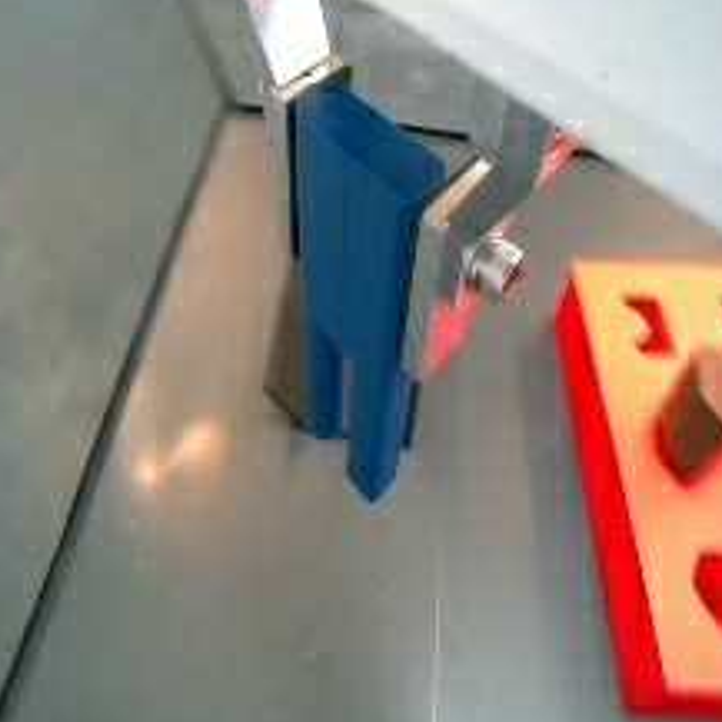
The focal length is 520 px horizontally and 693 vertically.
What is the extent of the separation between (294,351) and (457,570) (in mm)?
163

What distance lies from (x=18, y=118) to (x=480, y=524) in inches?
16.12

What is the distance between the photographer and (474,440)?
0.385 meters

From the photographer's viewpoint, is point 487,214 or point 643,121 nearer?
point 643,121

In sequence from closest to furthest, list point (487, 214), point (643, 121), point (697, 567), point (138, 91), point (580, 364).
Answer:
point (643, 121) → point (487, 214) → point (697, 567) → point (580, 364) → point (138, 91)

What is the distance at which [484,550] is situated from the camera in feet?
1.132

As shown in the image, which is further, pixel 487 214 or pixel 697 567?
pixel 697 567

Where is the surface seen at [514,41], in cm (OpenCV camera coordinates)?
(2.2, -3.4, 7.6)

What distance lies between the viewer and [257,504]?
35.5cm

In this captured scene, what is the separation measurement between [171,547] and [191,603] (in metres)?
0.034

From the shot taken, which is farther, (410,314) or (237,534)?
(237,534)

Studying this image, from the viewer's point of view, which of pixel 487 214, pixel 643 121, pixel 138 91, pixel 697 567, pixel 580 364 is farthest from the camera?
pixel 138 91

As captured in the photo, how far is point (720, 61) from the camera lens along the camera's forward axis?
0.197 feet

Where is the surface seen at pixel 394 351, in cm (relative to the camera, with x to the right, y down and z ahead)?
(0.8, -0.2, 13.6)

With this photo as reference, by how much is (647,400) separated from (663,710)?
13.8 cm

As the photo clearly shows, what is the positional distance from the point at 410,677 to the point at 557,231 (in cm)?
33.3

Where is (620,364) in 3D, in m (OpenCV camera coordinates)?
(0.173, 0.002, 0.357)

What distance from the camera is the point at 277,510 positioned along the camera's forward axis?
0.353 metres

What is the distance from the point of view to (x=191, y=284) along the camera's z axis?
450 mm

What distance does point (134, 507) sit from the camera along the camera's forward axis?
0.351 m

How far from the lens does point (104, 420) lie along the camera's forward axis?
1.236 ft

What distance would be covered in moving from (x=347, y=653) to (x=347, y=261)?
0.236 m

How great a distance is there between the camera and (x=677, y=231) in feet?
1.628
